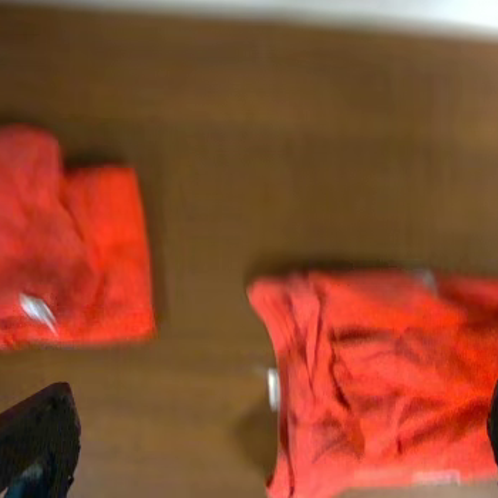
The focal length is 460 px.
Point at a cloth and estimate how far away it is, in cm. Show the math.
Pixel: (22, 271)
Edges: (20, 125), (25, 343)
Apparent size = sqrt((25 - 20)^2 + (343 - 125)^2) = 218 px
True size ≈ 21.7 cm
Distance from the camera = focal length * true size / apparent size = 460 * 21.7 / 218 = 45.8 cm
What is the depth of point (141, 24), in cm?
55.1
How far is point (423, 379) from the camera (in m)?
0.440
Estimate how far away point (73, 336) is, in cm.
45.2
